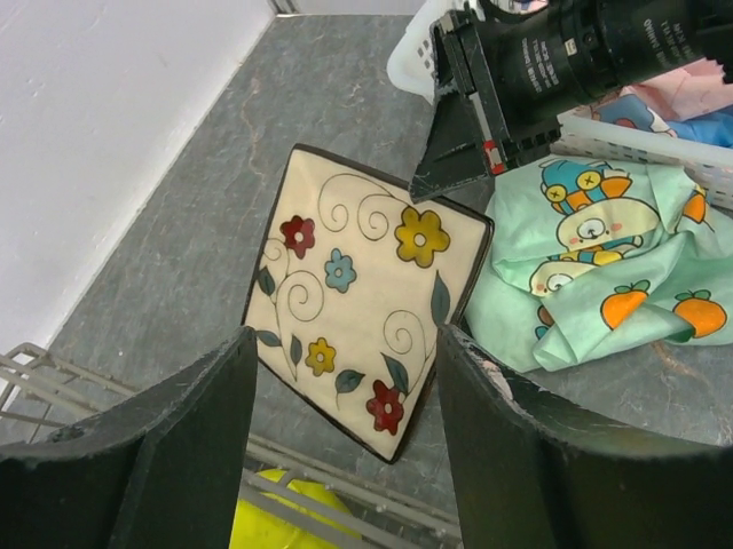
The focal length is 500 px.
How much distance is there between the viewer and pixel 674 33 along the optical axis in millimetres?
225

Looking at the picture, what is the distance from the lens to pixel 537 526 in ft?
0.230

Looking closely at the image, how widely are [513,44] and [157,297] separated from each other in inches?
18.76

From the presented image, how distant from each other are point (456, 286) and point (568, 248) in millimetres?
94

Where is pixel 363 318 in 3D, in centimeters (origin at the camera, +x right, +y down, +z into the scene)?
(-0.3, 3.7, 41.8)

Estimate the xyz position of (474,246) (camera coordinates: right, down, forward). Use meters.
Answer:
(0.077, -0.020, 0.356)

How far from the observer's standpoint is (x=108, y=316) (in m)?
0.599

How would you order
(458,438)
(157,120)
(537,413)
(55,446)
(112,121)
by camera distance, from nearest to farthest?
(55,446)
(537,413)
(458,438)
(112,121)
(157,120)

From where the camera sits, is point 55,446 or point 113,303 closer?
point 55,446

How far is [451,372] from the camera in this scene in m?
0.124

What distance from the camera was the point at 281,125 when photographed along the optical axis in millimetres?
637

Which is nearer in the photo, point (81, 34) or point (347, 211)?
point (347, 211)

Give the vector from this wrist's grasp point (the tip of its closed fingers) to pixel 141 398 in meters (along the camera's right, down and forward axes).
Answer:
(-0.036, 0.004, -0.058)

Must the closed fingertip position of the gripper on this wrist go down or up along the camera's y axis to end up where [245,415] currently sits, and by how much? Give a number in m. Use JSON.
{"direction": "down", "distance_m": 0.018}

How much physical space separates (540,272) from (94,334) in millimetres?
517

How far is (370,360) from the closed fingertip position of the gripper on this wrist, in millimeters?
271

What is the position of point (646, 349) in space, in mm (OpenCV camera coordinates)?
(205, 55, 367)

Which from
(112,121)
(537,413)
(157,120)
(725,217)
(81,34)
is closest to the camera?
(537,413)

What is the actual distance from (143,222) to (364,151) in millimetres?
320

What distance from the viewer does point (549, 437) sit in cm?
7.0

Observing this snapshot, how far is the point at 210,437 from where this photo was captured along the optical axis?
0.316 feet

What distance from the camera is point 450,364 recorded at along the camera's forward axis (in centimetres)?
12.6

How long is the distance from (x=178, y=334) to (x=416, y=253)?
11.98 inches

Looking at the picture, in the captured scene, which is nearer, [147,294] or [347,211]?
[347,211]

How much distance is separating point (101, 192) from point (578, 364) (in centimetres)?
60.9

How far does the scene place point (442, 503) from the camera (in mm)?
371

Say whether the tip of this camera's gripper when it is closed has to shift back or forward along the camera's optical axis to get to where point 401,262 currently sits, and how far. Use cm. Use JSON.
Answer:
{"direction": "forward", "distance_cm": 24.5}
